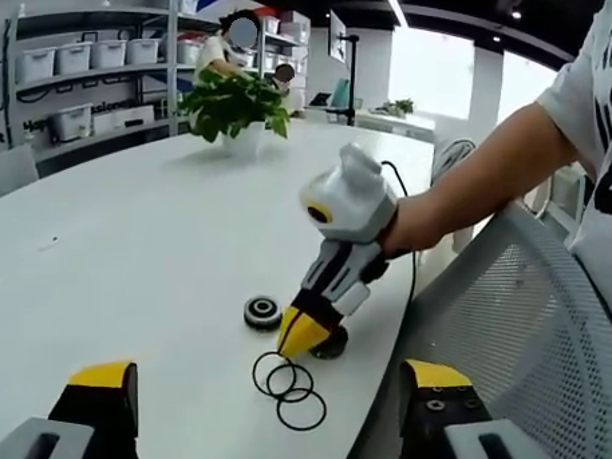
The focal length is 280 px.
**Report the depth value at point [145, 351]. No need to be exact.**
Its depth is about 246 mm.

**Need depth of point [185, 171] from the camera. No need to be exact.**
Close to 766 mm.

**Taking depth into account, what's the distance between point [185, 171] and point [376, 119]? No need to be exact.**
I get 2863 mm.

